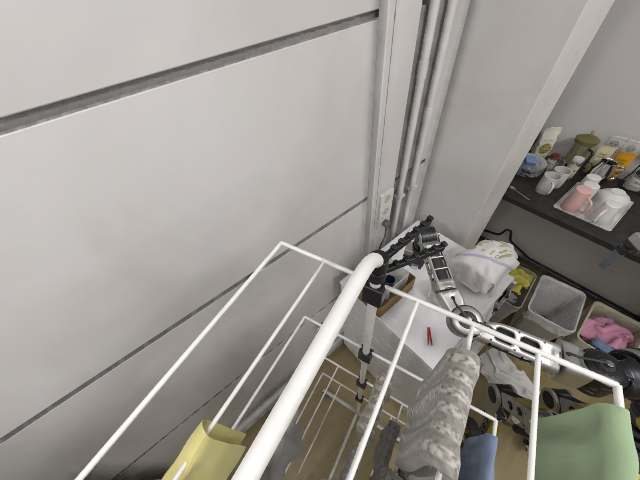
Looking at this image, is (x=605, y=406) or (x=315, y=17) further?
(x=315, y=17)

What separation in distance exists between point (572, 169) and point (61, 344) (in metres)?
2.308

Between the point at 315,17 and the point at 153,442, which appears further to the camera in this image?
the point at 153,442

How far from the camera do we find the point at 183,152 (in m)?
0.528

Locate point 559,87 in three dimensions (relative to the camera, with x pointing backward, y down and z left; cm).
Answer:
(-90.1, -53.6, -84.2)

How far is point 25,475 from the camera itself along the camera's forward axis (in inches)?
28.86

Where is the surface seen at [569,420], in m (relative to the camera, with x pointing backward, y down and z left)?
(-0.344, 0.243, -0.335)

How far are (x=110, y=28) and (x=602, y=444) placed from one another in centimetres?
82.3

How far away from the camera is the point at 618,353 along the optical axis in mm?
652

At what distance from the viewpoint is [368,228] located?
120.0 cm

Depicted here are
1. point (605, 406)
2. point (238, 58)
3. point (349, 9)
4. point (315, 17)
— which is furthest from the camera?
point (349, 9)

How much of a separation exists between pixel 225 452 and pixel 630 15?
86.20 inches

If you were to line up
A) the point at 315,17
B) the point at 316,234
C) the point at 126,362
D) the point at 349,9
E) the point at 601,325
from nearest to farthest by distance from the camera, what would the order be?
the point at 315,17
the point at 349,9
the point at 126,362
the point at 316,234
the point at 601,325

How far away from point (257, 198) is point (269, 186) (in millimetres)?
48

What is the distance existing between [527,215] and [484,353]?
110.5 cm

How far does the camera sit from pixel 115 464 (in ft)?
3.235

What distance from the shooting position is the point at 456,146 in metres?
1.113

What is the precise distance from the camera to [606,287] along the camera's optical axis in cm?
182.5

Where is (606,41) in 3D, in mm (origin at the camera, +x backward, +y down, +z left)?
(-1261, -977, -1410)

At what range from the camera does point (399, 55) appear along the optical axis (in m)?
0.710

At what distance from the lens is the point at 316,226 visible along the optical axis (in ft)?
3.166

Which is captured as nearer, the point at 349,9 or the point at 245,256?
the point at 349,9

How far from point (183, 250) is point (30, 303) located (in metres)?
0.284
